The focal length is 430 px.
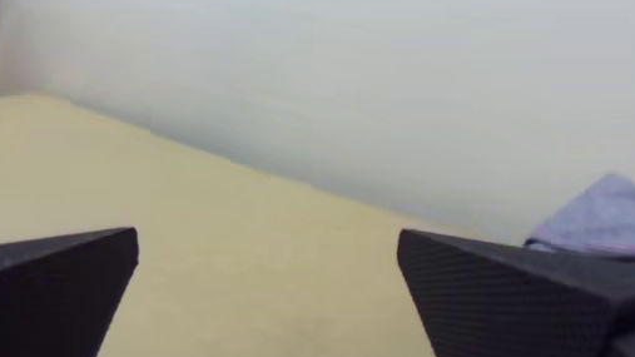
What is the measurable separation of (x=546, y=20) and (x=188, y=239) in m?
0.528

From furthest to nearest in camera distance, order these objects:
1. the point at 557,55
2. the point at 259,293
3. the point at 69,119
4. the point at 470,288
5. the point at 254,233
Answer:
the point at 69,119
the point at 557,55
the point at 254,233
the point at 259,293
the point at 470,288

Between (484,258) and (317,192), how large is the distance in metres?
0.539

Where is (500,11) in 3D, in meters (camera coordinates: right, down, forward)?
(0.258, -0.220, 0.524)

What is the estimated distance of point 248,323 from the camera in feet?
1.006

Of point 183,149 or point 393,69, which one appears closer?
point 393,69

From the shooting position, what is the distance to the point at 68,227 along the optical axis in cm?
36.2

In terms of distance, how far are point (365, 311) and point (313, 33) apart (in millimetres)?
431

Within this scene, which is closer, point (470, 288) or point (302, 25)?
point (470, 288)

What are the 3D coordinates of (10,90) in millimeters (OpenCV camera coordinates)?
(-836, -222, 942)

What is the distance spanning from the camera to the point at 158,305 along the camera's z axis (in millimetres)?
300

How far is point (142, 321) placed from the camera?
0.277 metres

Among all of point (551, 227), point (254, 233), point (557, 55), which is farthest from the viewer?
point (557, 55)

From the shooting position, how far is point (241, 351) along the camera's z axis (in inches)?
10.88

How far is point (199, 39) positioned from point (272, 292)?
508 millimetres

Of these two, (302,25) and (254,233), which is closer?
(254,233)

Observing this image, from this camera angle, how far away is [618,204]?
28.1 cm

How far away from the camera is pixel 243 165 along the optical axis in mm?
653

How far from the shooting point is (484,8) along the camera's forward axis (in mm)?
530

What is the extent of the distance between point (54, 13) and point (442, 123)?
884 millimetres

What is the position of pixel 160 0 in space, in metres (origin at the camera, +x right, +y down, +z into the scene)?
(-0.286, -0.326, 0.707)

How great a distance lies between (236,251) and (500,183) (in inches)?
15.11

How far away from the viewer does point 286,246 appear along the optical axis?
440 mm
